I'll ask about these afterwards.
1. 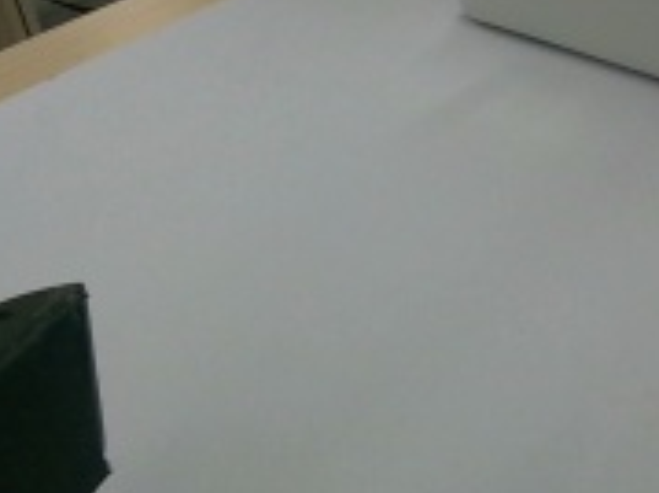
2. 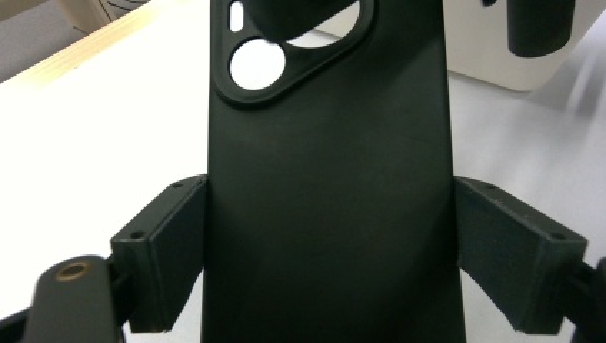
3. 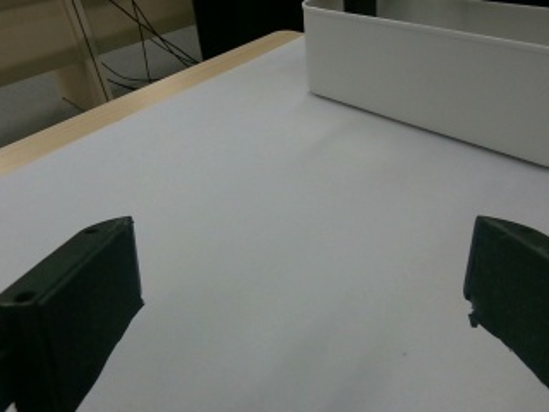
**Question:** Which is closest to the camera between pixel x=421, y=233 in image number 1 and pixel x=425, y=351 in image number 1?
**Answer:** pixel x=425, y=351 in image number 1

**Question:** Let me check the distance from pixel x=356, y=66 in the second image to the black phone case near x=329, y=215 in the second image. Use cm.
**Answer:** 4.3 cm

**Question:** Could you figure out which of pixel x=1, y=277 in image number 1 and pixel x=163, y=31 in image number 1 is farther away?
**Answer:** pixel x=163, y=31 in image number 1

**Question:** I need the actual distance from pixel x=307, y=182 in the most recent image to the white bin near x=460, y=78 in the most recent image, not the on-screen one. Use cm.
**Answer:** 15.6 cm

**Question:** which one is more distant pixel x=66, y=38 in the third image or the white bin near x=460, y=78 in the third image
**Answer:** pixel x=66, y=38 in the third image

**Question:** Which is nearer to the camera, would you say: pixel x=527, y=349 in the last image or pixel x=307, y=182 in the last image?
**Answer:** pixel x=527, y=349 in the last image

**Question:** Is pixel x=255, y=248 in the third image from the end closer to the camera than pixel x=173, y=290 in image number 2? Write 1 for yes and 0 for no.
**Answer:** 0

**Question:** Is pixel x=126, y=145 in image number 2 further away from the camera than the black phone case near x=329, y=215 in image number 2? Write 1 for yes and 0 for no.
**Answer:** 1

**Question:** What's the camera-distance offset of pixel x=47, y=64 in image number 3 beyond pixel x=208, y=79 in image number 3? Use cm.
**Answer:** 93.1 cm

